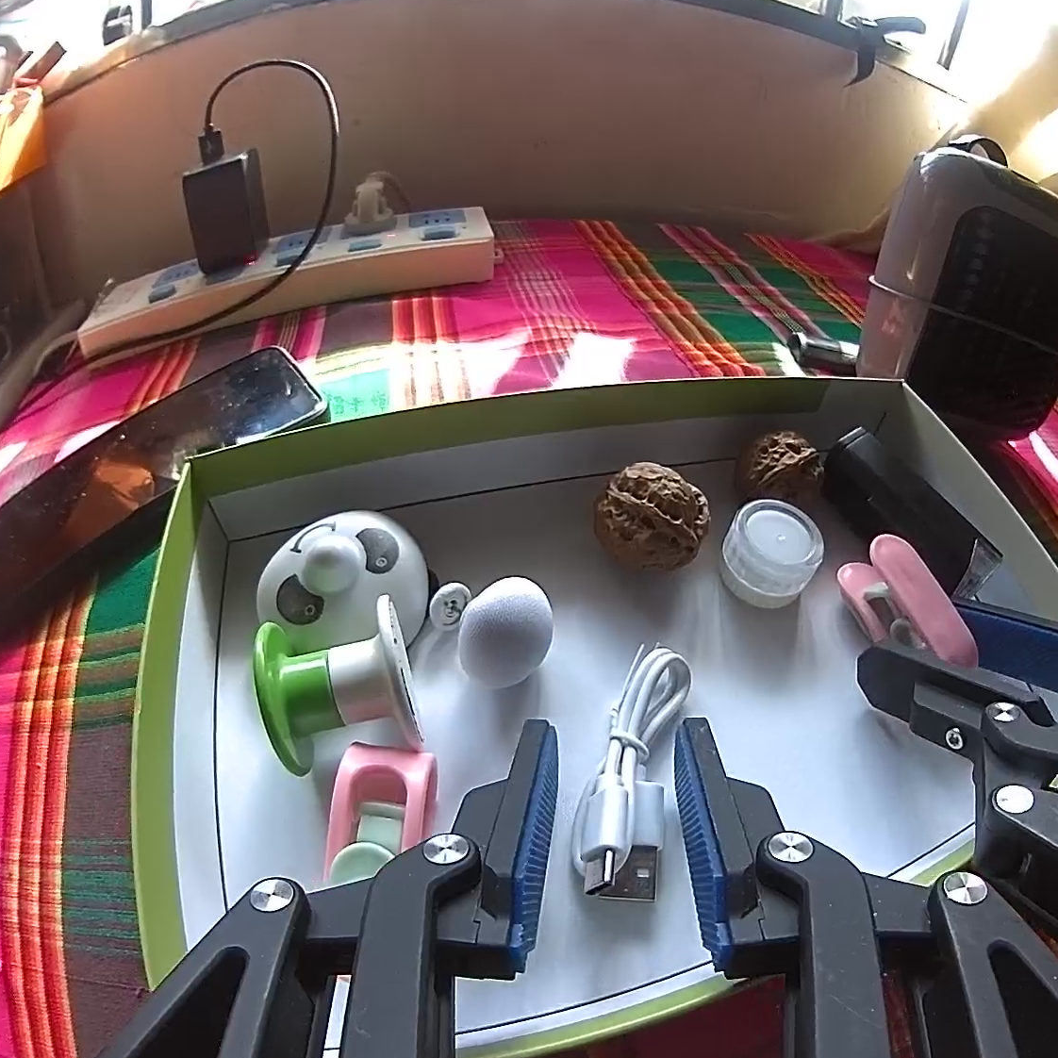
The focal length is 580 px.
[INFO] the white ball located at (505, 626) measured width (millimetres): 21
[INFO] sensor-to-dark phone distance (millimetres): 178
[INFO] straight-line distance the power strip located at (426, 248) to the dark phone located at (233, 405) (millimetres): 138
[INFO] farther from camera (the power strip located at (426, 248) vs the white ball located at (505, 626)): power strip
